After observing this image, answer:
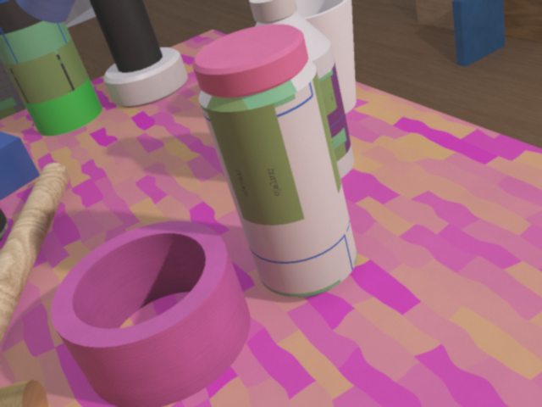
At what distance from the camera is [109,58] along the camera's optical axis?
372.5 cm

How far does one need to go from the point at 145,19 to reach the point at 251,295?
402 mm

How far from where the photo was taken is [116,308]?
0.370 metres

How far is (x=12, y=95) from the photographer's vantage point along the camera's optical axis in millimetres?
2790

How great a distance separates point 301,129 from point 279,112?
0.61 inches

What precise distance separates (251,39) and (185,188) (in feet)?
0.708

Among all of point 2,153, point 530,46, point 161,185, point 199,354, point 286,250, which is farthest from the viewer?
point 530,46

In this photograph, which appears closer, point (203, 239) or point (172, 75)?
point (203, 239)

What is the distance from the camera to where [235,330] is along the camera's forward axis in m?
0.326

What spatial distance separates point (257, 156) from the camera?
296 millimetres

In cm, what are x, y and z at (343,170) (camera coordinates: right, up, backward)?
(5.4, 2.5, -45.0)

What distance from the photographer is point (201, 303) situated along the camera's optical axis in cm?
29.9

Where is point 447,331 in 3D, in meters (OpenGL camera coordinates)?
(0.090, -0.065, -0.308)

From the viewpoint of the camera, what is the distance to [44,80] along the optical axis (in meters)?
0.631

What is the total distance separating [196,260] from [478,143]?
0.227 meters

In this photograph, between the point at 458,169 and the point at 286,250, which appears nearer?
the point at 286,250

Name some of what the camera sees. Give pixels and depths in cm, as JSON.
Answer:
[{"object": "jar", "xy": [278, 157], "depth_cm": 29.6}]

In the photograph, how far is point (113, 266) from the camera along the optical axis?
1.188ft
